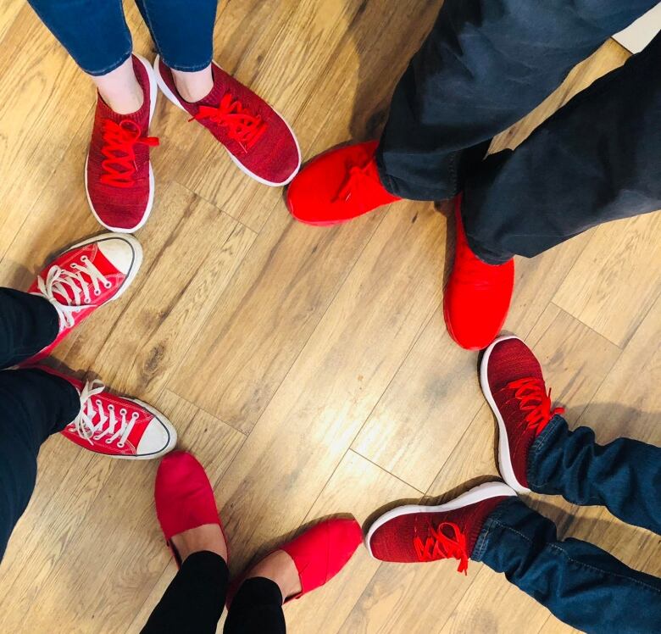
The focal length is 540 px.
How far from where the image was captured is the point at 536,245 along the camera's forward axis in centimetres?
79

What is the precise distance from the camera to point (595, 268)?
1051 mm

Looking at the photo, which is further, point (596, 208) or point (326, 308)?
point (326, 308)

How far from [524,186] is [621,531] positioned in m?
0.77

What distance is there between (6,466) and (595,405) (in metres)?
1.00

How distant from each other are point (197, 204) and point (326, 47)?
1.24ft

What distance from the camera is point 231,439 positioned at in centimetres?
102

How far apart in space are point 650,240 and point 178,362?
0.94 meters

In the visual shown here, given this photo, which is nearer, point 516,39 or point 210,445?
point 516,39

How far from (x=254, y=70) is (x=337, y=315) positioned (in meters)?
0.48

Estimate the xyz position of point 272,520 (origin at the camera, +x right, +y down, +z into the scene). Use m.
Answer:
(-0.11, 0.39, 1.04)

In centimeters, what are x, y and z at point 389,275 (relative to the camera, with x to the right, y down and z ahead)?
(11, -8, 103)

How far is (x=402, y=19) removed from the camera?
1.01 metres

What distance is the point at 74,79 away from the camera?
3.18 feet

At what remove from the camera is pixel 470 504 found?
1022 millimetres

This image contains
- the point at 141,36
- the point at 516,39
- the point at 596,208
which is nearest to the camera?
the point at 516,39

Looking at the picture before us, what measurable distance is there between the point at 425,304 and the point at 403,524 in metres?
0.42

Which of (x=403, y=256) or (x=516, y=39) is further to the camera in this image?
(x=403, y=256)

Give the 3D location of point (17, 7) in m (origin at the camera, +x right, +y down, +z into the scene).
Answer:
(-0.56, -0.55, 0.95)

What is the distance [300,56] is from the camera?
39.4 inches

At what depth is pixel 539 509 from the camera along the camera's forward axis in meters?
1.06

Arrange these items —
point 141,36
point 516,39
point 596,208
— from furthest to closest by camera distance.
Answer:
point 141,36 → point 596,208 → point 516,39

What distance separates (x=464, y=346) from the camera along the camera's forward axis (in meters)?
1.03
